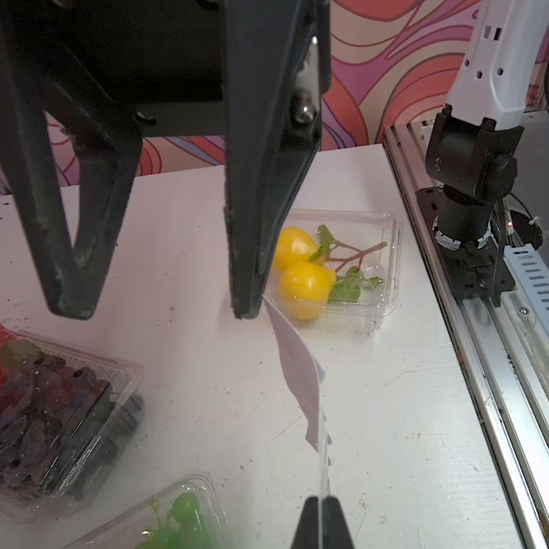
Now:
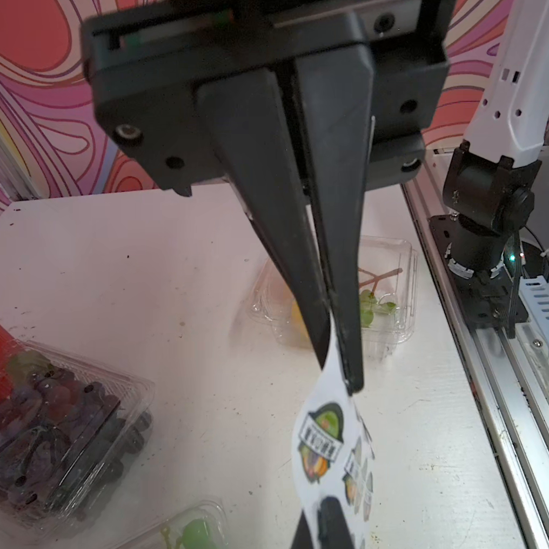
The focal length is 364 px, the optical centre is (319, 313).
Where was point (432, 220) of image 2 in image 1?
[419, 193]
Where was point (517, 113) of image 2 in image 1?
[499, 72]
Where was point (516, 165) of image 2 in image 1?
[498, 127]
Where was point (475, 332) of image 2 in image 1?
[462, 302]
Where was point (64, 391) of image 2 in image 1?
[55, 377]
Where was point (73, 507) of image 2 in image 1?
[67, 486]
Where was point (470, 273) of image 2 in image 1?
[457, 244]
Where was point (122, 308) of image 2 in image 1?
[113, 296]
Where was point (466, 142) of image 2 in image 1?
[448, 106]
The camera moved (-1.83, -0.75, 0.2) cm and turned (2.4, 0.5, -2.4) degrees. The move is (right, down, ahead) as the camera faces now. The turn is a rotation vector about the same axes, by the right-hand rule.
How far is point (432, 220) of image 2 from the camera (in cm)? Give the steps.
Match in image 1: (419, 193)
Lens distortion: small, but non-square pixels can throw off triangulation
Estimated depth: about 54.4 cm
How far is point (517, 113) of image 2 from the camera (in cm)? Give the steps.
Match in image 1: (499, 72)
Lens distortion: small, but non-square pixels can throw off triangulation
Estimated depth: about 34.4 cm
